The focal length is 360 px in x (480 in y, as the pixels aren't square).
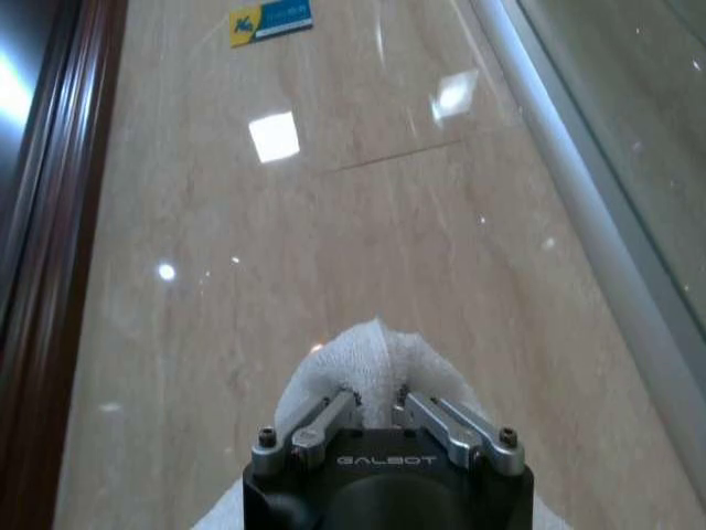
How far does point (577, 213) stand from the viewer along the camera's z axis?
0.358 m

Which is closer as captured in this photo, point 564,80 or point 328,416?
point 328,416

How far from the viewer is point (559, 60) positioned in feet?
1.312

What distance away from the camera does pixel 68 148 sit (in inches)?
16.79

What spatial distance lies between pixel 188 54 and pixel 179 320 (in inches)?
12.63

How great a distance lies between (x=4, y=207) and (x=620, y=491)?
0.645 metres

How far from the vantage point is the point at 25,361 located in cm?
32.6

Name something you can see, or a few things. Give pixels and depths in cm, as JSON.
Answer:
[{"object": "towel", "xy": [376, 359], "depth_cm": 18.1}]

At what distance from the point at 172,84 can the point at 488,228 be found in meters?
0.437

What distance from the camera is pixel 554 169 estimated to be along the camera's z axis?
38.5 cm

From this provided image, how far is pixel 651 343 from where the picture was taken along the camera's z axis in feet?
0.965

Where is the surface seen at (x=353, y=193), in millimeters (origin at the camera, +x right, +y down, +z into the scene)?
(-1, -67, 398)

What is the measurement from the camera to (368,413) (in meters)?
0.173

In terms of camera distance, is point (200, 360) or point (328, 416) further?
point (200, 360)

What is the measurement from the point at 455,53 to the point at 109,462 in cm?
52.1

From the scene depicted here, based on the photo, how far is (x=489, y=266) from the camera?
353 millimetres

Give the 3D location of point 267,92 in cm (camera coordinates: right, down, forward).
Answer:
(-11.6, -18.0, 47.0)

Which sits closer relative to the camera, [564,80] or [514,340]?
[514,340]
